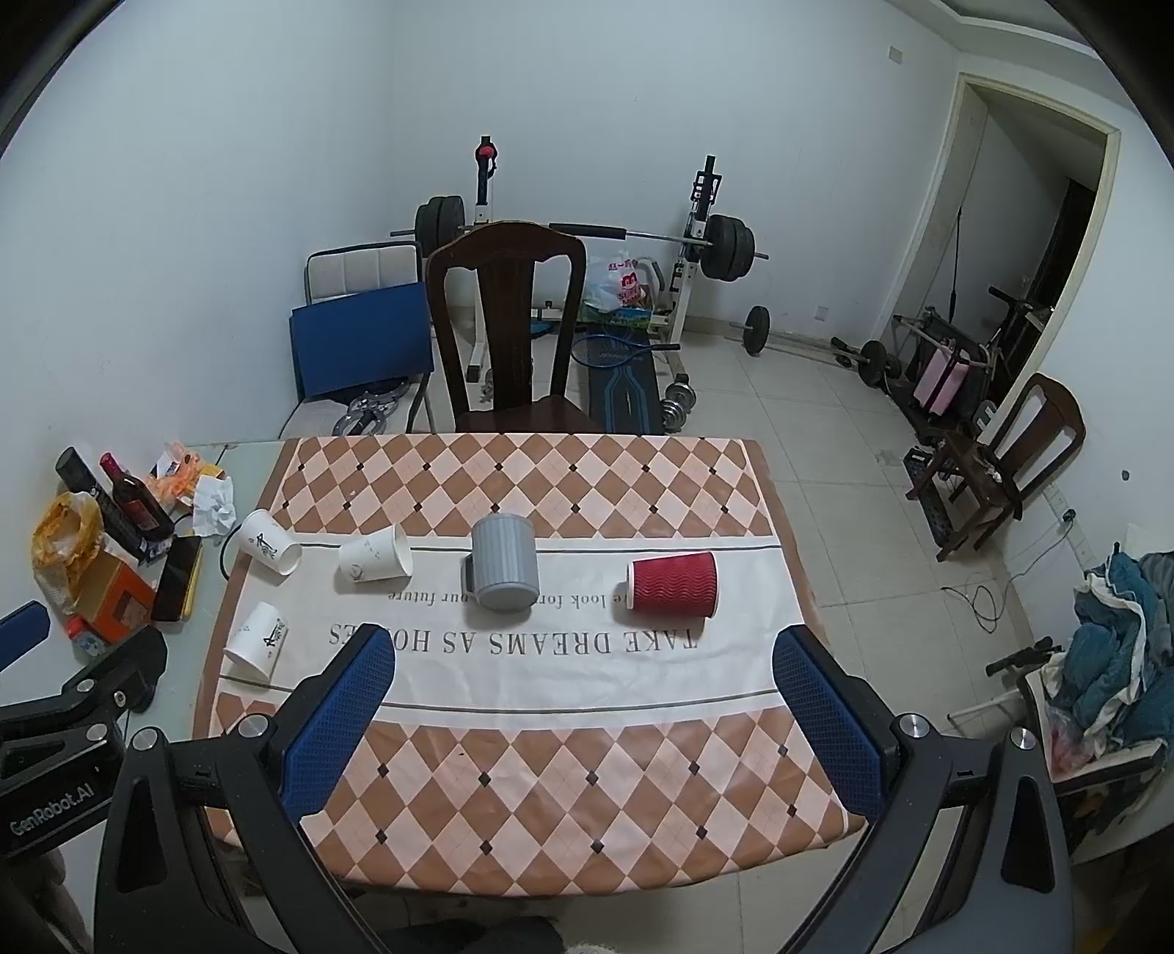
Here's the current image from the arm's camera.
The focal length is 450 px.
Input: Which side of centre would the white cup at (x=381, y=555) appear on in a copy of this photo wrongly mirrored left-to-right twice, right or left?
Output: Left.
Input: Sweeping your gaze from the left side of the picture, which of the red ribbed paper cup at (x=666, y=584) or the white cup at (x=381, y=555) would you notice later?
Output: The red ribbed paper cup.
